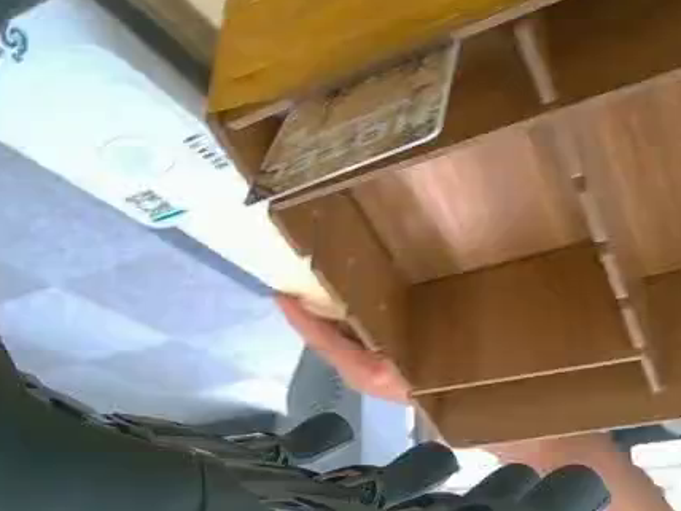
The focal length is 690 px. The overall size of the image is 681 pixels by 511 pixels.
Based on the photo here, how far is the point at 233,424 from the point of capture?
3.96 m

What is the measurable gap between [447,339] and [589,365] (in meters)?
0.06

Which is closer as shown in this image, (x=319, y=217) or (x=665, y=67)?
(x=665, y=67)

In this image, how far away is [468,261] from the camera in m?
0.30

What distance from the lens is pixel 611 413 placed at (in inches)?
10.29

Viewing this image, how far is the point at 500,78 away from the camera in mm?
208

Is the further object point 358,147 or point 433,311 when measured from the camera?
point 433,311

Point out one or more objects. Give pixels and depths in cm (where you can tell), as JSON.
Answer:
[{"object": "card", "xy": [365, 117], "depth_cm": 18.2}, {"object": "flat grey-white sensor", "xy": [108, 123]}]

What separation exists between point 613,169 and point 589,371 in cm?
8.4

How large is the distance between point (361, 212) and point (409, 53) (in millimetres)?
112

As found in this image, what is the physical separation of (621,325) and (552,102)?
10.2cm

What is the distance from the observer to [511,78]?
205 millimetres

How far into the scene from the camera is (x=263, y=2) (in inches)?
9.24

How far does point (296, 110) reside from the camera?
21.2cm

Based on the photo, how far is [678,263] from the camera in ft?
0.90

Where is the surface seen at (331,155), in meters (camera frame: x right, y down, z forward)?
(-0.001, -0.025, 0.174)

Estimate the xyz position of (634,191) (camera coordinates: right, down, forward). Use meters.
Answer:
(0.113, -0.025, 0.255)
